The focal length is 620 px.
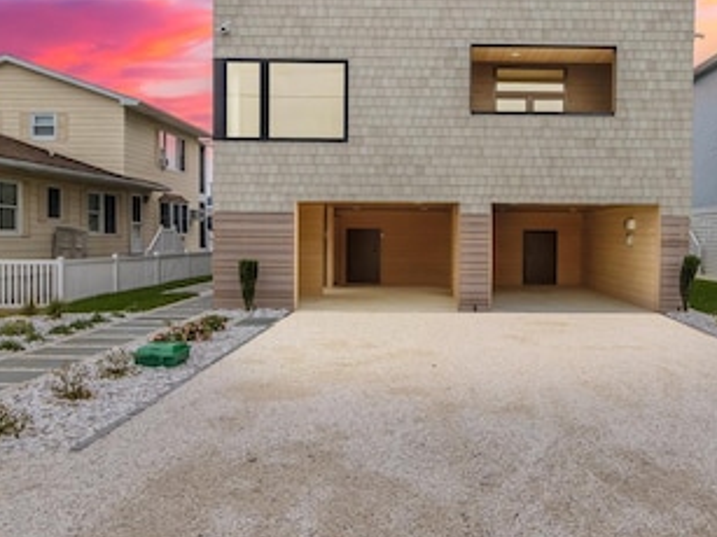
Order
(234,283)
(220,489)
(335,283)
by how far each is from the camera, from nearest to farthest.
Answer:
(220,489) → (234,283) → (335,283)

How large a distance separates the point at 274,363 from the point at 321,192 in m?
6.14

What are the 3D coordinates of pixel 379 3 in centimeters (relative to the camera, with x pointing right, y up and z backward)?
(56, 600, -1387)

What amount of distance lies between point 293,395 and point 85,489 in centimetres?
278

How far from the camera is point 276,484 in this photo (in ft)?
15.5

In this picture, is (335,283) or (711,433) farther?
(335,283)

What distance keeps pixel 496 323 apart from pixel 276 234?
5.49m

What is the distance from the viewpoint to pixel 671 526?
12.2ft

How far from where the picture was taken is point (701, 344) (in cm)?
974

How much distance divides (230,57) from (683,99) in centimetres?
1031

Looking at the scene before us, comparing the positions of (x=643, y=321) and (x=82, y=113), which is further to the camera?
(x=82, y=113)

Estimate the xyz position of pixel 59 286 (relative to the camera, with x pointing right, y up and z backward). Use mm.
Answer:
(-6846, -364, -15847)

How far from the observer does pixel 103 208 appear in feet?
75.2

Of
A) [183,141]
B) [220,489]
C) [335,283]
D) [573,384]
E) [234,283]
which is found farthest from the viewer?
[183,141]

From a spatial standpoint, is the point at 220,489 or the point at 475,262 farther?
the point at 475,262

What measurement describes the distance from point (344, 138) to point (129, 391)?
828 centimetres

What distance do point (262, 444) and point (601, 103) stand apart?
12996 millimetres

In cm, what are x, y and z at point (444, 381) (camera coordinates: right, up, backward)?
(113, -140, -773)

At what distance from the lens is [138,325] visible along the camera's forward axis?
12.5 meters

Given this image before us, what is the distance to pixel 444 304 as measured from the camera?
15188mm

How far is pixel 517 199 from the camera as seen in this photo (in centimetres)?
1376

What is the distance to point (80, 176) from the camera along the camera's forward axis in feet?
64.6

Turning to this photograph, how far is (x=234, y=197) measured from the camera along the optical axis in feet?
48.1
